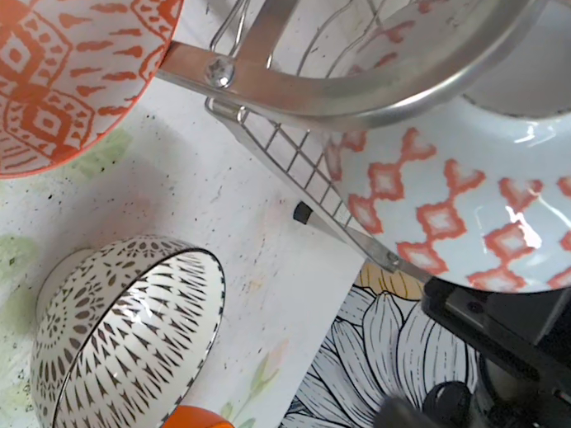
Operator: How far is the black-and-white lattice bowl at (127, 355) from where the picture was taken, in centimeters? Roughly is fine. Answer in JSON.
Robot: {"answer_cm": 31}
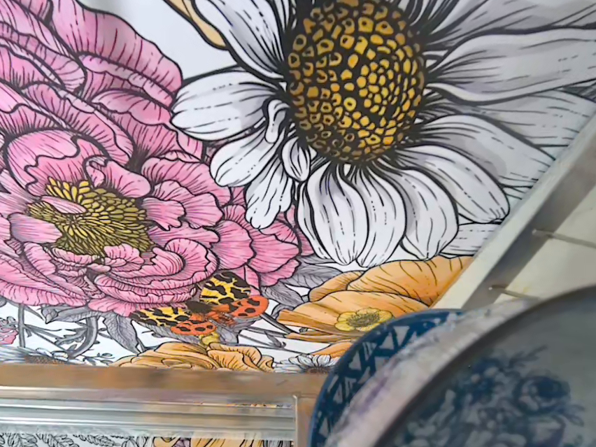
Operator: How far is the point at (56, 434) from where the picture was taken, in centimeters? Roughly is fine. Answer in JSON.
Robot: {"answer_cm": 72}
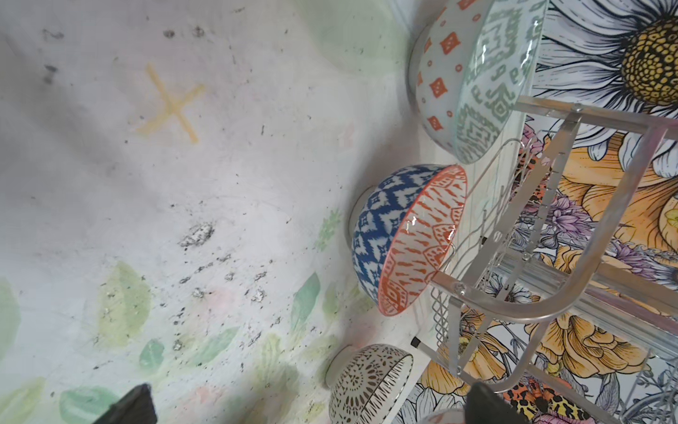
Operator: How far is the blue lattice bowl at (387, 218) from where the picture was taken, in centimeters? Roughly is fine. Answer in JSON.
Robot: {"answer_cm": 21}
